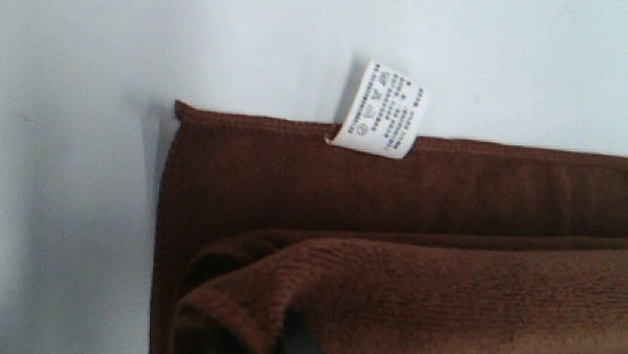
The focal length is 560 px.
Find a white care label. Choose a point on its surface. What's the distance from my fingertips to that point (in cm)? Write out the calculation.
Where the fingertips would meet: at (259, 351), depth ≈ 12.1 cm
White care label: at (381, 110), depth ≈ 18.0 cm
Forward = object depth − fingertip depth = 18.0 − 12.1 = 5.9 cm
Right of the fingertips ≈ 3.9 cm
Down from the fingertips ≈ -6.1 cm
Distance = √(forward² + right² + down²) = √(5.9² + 3.9² + (-6.1)²) = 9.3 cm
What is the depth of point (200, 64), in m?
0.17
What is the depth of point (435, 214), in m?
0.20
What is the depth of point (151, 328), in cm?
16.6
